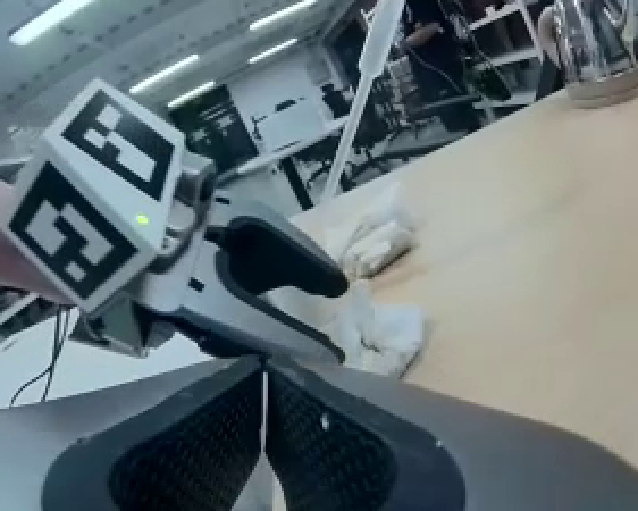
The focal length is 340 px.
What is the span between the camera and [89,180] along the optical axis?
0.11 meters

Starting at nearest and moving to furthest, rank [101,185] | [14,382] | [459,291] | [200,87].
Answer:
[101,185] → [459,291] → [14,382] → [200,87]

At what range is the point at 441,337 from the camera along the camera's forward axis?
26.3 centimetres

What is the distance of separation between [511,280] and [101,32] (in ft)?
14.59

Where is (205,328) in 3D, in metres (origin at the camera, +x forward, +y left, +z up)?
(0.165, 0.055, -0.037)

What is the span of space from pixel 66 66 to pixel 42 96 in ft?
1.84

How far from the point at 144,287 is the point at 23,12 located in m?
3.48

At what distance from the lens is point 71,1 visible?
64.35 inches

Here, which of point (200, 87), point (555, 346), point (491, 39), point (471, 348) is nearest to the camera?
point (555, 346)

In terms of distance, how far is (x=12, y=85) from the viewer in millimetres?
2742

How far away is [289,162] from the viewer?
2.45 meters

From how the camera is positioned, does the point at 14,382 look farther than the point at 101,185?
Yes

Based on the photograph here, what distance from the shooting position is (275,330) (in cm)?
18.0

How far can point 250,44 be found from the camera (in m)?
4.52

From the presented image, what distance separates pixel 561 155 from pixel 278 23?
5415 mm

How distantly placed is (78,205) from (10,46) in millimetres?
3897

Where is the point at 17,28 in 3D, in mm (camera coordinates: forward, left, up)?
(1560, 2177, 1592)

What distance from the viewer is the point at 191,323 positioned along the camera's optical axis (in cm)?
16.4

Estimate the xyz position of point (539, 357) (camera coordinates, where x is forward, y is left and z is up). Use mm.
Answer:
(206, -139, -67)

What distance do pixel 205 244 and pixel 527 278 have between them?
0.817ft

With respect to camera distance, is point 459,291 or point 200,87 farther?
point 200,87

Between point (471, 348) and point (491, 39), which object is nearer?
point (471, 348)

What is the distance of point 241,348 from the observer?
0.17 meters
